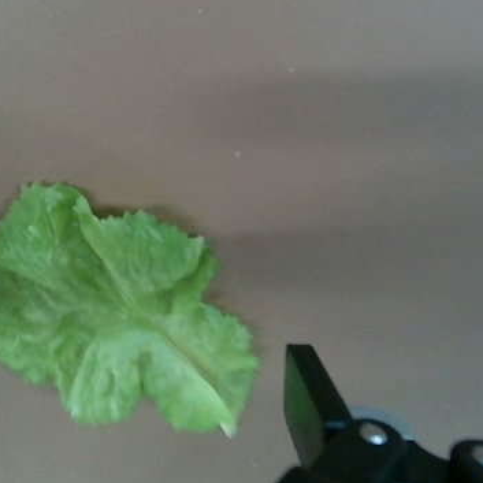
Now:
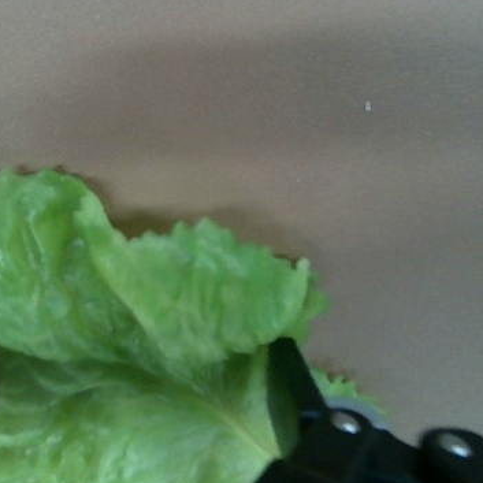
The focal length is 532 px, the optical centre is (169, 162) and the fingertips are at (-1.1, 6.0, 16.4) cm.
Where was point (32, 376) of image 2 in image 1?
[46, 300]
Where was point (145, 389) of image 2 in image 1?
[111, 310]
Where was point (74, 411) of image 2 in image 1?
[69, 323]
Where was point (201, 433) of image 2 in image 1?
[143, 336]
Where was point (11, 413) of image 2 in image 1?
[33, 323]
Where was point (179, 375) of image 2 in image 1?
[130, 301]
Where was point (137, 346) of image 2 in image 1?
[106, 284]
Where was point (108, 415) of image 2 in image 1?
[89, 325]
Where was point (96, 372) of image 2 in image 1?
[82, 299]
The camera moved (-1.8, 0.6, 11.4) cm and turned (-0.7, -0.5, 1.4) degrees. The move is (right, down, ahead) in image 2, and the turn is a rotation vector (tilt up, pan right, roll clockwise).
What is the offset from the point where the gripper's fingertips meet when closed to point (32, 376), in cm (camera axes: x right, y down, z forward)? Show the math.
Match in image 1: (46, 300)
Lens distortion: small
With the camera's turn undone = (46, 300) rotated by (0.7, 0.5, -1.4) degrees = (55, 296)
Parallax in y = 296 − 376 = -80 px
Pixels from centre = 296 − 162 = 134 px
Depth = (focal length × move down − pixels from centre × move ahead) ÷ parallax = (532 × 0.6 − 134 × 11.4) ÷ (-80) = (319.2 − 1527.6) ÷ (-80) = -1208.4 ÷ (-80) = 15.1 cm
Right of the camera = (x − centre x) × depth ÷ focal length = (32 − 169) × 15.1 ÷ 532 = -3.9 cm
Down from the camera = (y − centre y) × depth ÷ focal length = (376 − 162) × 15.1 ÷ 532 = 6.1 cm
Offset = (right, down, depth) − fingertips = (-3.9, 6.1, 15.1) − (-1.1, 6.0, 16.4) = (-2.8, 0.1, -1.3) cm
Is that point where the fingertips would close? maybe
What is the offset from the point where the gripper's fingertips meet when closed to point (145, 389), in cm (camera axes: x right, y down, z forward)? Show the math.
Match in image 1: (111, 310)
Lens distortion: small
With the camera's turn undone = (111, 310) rotated by (0.7, 0.5, -1.4) degrees = (119, 304)
Parallax in y = 304 − 389 = -85 px
Pixels from centre = 304 − 162 = 142 px
Depth = (focal length × move down − pixels from centre × move ahead) ÷ parallax = (532 × 0.6 − 142 × 11.4) ÷ (-85) = (319.2 − 1618.8) ÷ (-85) = -1299.6 ÷ (-85) = 15.3 cm
Right of the camera = (x − centre x) × depth ÷ focal length = (145 − 169) × 15.3 ÷ 532 = -0.7 cm
Down from the camera = (y − centre y) × depth ÷ focal length = (389 − 162) × 15.3 ÷ 532 = 6.5 cm
Offset = (right, down, depth) − fingertips = (-0.7, 6.5, 15.3) − (-1.1, 6.0, 16.4) = (0.4, 0.5, -1.1) cm
Is that point where the fingertips would close? yes
